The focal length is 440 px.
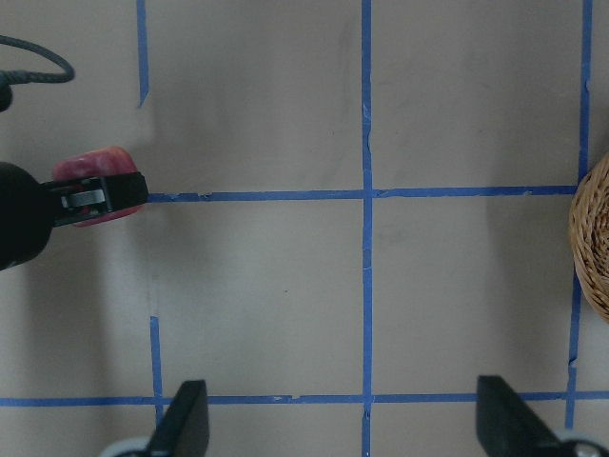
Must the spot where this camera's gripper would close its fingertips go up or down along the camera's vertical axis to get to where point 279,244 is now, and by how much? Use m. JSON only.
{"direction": "up", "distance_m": 0.040}

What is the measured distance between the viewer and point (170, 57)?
479 mm

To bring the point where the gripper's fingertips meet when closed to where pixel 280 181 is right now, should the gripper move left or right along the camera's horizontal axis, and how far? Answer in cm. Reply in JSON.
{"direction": "left", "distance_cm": 4.1}

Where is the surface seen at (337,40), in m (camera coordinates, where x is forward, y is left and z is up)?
(0.475, -0.033, 0.202)

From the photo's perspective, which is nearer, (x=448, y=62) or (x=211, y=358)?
(x=448, y=62)

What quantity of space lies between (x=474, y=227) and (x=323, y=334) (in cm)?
21.0

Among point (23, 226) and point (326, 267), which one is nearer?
point (23, 226)

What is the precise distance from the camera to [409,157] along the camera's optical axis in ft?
1.598

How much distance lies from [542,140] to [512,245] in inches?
4.69

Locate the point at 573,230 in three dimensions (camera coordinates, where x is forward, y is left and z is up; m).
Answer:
(0.440, -0.266, -0.002)

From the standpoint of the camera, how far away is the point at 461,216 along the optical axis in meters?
0.494

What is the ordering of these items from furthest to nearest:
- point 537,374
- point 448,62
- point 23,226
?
point 537,374, point 448,62, point 23,226

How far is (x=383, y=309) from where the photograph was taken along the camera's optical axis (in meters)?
0.506

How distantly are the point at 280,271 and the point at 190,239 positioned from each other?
0.352ft

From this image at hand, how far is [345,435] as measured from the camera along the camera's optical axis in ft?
1.713

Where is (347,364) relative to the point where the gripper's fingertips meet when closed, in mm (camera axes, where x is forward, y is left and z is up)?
(353, -36, -100)

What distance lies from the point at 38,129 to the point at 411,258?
0.439 metres

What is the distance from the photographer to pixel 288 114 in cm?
48.4

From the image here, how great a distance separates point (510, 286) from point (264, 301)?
0.919ft

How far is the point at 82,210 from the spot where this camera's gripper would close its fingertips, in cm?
28.1

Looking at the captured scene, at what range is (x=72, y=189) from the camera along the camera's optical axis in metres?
0.344

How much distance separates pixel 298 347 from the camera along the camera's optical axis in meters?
0.512

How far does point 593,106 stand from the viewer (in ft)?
1.571

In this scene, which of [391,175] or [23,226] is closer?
[23,226]

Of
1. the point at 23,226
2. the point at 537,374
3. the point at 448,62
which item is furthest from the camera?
the point at 537,374

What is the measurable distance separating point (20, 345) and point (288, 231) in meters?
0.343

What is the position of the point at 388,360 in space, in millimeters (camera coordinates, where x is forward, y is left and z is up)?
(512, -95, -152)
